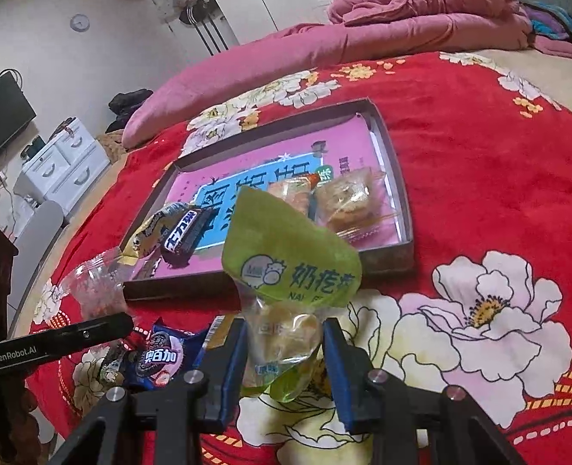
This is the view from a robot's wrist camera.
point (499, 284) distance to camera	112mm
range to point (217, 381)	72mm
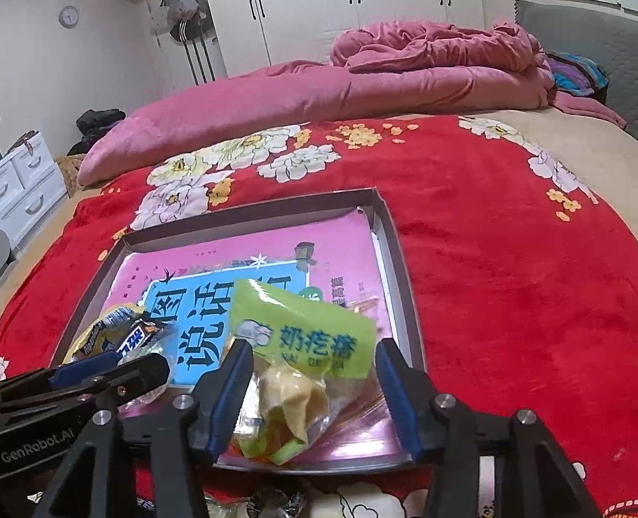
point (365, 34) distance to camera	706mm
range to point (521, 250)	203mm
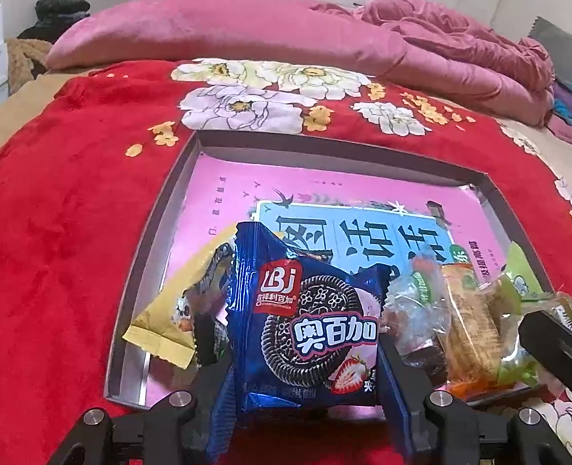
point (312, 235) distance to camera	224mm
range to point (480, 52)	582mm
